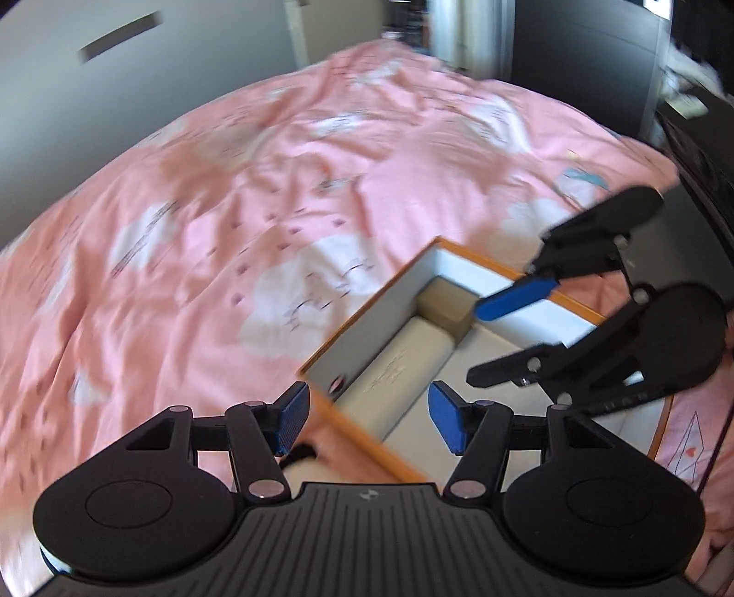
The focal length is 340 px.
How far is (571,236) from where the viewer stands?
17.6 cm

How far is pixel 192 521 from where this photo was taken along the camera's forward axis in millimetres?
46

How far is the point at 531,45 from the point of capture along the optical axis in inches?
53.96

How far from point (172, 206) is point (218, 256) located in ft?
0.556

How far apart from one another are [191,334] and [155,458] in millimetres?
373

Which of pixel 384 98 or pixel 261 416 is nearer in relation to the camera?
pixel 261 416

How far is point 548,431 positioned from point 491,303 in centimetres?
13.6

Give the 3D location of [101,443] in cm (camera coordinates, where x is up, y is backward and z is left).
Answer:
(-18.0, -30.8, 33.5)

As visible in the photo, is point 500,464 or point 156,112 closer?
point 500,464

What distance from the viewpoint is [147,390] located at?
1.166ft

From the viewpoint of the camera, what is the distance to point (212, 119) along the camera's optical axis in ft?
2.786

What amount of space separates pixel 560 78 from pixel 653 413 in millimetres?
1911

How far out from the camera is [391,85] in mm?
852

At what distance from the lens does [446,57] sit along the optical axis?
2.644 meters

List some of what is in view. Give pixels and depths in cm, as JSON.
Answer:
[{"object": "small tan block", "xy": [448, 306], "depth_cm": 37.5}, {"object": "white rounded case", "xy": [399, 368], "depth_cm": 36.5}, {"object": "pink patterned bed cover", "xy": [257, 198], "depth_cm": 56.9}]

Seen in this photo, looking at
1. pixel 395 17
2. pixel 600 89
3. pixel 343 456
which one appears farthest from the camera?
pixel 395 17

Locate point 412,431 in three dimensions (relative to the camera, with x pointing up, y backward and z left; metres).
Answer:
(-0.140, -0.343, -0.048)

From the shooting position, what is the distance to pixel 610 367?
11.2 centimetres
